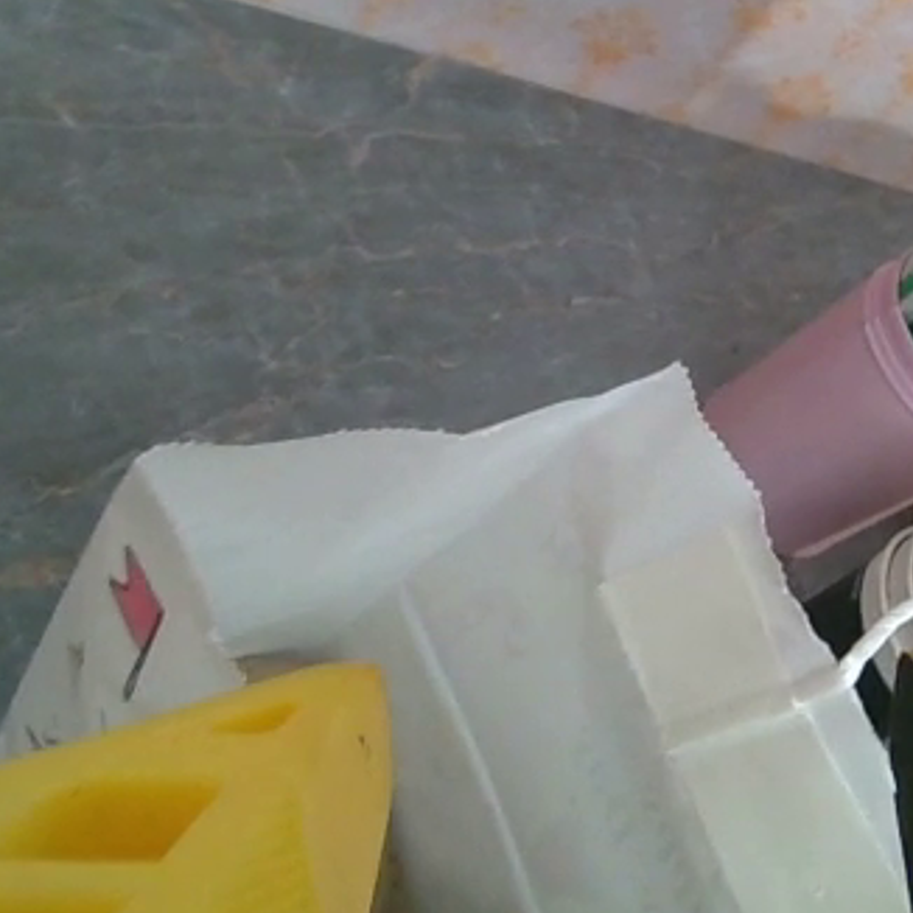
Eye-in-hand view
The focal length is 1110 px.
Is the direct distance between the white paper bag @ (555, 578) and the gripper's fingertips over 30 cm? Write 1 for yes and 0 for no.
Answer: 0
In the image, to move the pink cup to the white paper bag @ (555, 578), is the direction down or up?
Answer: Down
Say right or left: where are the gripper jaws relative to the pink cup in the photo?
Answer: Left
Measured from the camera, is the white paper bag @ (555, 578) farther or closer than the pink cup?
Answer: Closer
